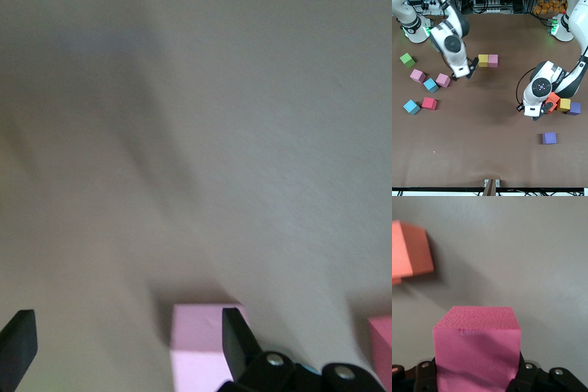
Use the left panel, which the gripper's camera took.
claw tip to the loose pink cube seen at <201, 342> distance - 4.4 in.
